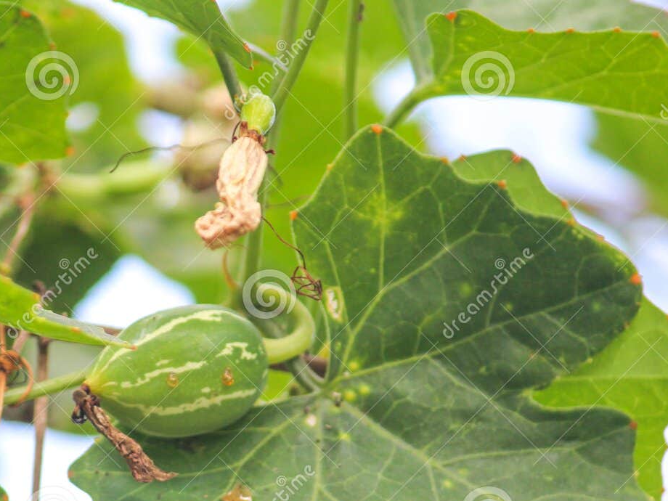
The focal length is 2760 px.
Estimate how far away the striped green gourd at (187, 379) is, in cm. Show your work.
Edges: (87, 374), (267, 373)
Physical span ≈ 3.1 cm
Span in the image = sqrt((267 - 87)^2 + (374 - 373)^2) = 180 px
Depth = focal length * physical span / span in the image = 2760 * 3.1 / 180 = 47.5 cm
